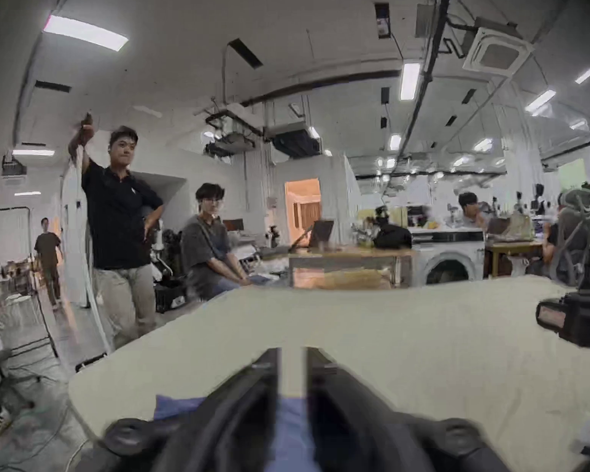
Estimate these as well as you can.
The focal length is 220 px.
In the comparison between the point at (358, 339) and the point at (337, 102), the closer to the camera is the point at (358, 339).
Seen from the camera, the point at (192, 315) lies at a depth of 2.7 ft.
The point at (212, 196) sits 5.1 ft from the camera.
